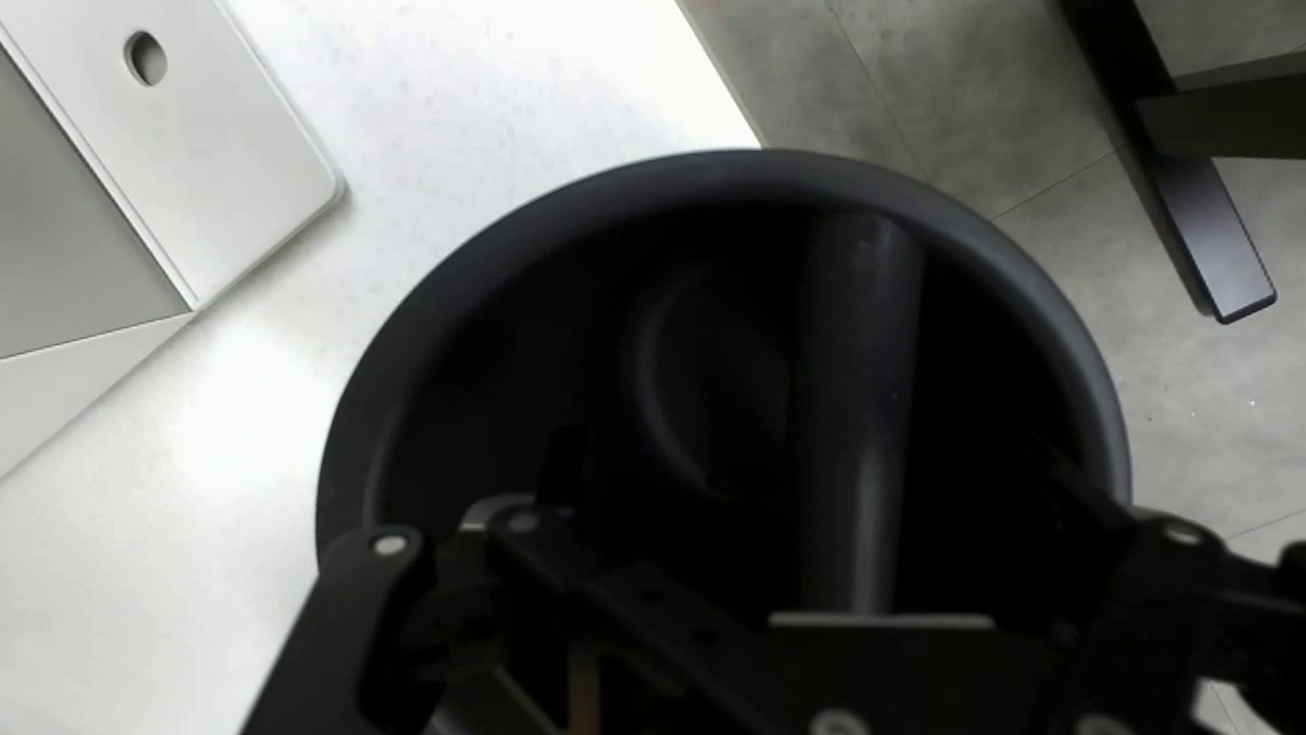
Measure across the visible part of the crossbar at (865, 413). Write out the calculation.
True span ~ 2.4 cm
Opposite edges: (796, 408), (909, 417)
Span in pixels = sqrt((909 - 796)**2 + (417 - 408)**2) = 113 px
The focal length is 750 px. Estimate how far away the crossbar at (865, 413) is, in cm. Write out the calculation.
Depth = focal length * true span / span in pixels = 750 * 2.4 / 113 = 15.9 cm
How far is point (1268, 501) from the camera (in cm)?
112.3
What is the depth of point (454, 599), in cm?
10.9
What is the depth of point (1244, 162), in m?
1.016
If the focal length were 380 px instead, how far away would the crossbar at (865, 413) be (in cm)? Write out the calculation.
Depth = focal length * true span / span in pixels = 380 * 2.4 / 113 = 8.1 cm
